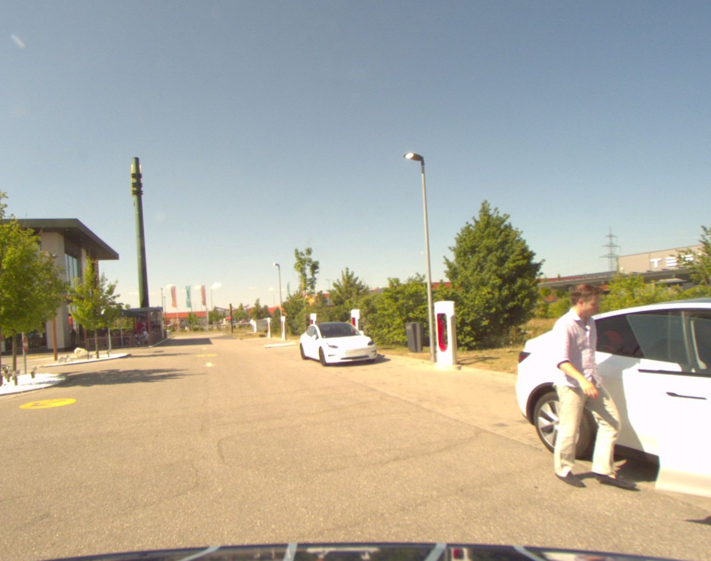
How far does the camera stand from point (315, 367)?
1554 centimetres

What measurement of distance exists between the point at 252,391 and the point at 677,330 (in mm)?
8279

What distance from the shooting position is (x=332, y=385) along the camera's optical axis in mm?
11164

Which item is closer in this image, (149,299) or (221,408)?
(221,408)

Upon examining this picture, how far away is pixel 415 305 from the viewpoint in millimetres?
19641

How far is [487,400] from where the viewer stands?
8.71 m

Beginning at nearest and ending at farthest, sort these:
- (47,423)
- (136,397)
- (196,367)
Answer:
(47,423)
(136,397)
(196,367)

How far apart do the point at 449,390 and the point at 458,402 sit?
1.28 m

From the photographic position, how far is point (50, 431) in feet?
21.1

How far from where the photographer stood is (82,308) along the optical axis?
19.5 m

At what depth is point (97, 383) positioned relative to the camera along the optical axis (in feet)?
38.7

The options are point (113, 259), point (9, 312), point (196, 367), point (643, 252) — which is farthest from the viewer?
point (643, 252)

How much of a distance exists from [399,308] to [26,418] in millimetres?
14127

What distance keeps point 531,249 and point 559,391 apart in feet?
53.2

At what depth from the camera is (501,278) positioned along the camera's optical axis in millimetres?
18269

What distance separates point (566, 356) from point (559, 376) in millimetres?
189

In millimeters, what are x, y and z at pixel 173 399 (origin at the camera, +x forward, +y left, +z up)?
(9155, 4091, -2661)

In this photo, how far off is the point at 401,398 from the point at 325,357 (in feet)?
17.3

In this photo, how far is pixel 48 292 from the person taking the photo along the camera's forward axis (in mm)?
12369

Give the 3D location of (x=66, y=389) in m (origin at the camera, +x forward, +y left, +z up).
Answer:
(10.87, 7.96, -2.96)

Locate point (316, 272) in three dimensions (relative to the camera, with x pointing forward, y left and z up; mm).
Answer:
(29042, 2741, 486)

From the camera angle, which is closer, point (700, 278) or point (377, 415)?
point (377, 415)

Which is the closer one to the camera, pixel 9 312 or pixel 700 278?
pixel 9 312
